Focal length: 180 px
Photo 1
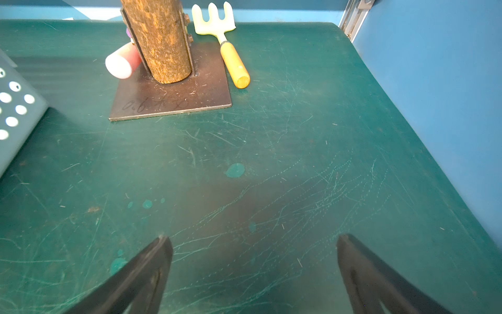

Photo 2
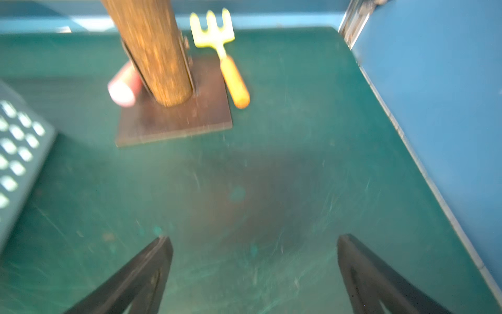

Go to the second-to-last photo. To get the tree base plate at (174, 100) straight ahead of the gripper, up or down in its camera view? Head up to aim at the tree base plate at (174, 100).
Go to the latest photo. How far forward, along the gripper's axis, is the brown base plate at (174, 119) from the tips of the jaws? Roughly 16.9cm ahead of the tips.
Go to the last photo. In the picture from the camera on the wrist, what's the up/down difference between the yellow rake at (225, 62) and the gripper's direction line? 8.1cm up.
